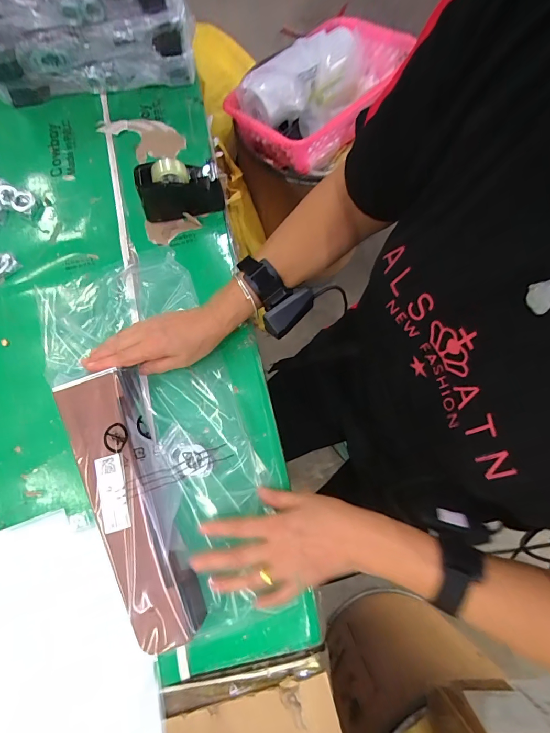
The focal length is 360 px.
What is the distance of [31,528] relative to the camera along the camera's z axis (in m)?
0.407

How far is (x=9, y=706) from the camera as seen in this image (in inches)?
14.16

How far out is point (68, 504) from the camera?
0.421 m

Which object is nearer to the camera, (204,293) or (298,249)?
(298,249)

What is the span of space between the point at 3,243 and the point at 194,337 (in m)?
0.328

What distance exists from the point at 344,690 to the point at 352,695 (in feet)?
0.126

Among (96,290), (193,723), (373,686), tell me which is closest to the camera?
(193,723)

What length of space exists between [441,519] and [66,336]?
489 millimetres

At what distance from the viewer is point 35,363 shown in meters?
0.464

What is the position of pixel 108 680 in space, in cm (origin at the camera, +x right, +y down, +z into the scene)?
(-18.0, 34.0, 37.2)

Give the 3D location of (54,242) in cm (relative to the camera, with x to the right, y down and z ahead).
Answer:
(-31.8, -17.8, 51.0)

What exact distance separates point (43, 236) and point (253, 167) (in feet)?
1.592

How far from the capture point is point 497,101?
0.305m

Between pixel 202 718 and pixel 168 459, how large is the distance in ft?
0.875

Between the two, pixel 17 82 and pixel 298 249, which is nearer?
pixel 298 249

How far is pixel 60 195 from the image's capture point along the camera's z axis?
0.530 meters

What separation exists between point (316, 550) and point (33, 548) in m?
0.330

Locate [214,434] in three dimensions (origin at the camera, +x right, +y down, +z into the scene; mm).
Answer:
(-76, 85, 443)

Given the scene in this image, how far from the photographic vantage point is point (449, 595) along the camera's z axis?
314 millimetres

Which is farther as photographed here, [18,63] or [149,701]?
[18,63]

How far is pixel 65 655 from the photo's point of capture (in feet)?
1.247

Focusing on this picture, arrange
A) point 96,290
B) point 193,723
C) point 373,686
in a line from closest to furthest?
point 193,723, point 96,290, point 373,686

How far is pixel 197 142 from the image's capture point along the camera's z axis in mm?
563
